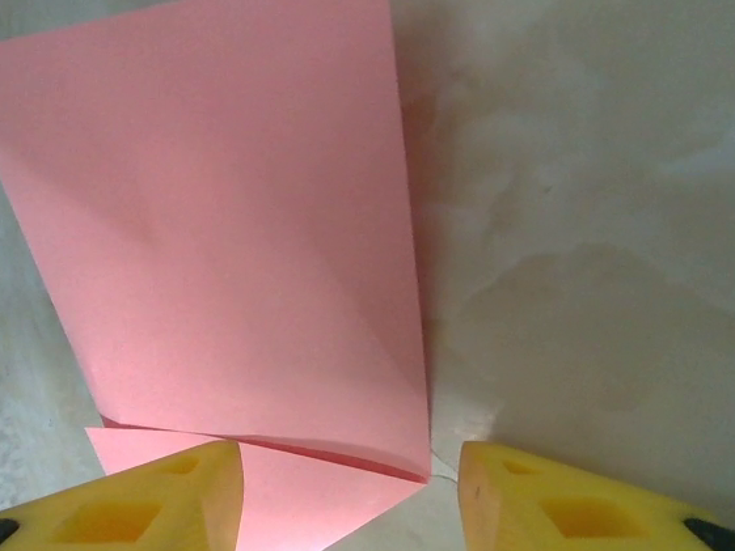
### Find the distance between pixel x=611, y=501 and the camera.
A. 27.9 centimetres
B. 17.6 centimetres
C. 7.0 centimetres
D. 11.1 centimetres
C. 7.0 centimetres

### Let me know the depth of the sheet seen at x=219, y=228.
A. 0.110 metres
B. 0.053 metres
A. 0.110 metres

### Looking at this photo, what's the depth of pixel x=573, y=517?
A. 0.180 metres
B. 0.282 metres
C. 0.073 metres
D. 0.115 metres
C. 0.073 metres

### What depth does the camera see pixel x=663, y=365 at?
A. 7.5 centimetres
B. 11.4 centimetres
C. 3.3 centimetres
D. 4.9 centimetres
A. 7.5 centimetres

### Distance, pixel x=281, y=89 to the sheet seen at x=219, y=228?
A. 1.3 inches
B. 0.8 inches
A. 1.3 inches

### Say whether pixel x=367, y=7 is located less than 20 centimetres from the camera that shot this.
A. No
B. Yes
B. Yes

